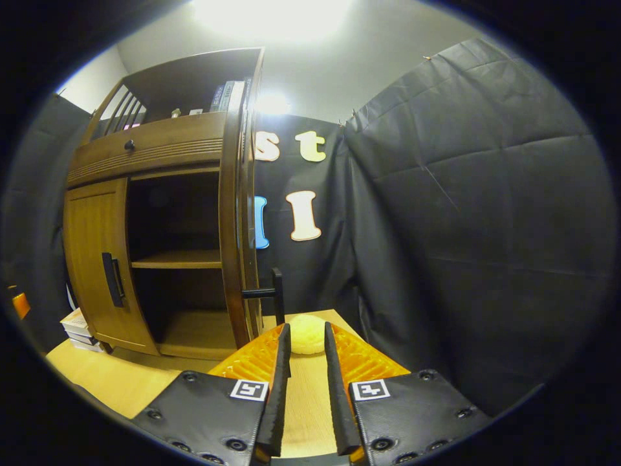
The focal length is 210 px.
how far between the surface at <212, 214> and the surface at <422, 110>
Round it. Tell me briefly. ~95 centimeters
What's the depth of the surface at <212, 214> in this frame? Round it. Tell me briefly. The surface at <212, 214> sits about 70 centimeters away.
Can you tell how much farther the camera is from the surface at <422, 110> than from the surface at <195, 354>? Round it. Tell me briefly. Approximately 21 centimeters.
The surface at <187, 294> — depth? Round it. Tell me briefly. Its depth is about 69 centimeters.
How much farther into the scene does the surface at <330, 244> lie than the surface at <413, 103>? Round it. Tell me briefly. The surface at <330, 244> sits 64 centimeters further back.
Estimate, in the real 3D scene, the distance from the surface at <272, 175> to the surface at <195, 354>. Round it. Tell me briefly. Straight line: 111 centimeters.
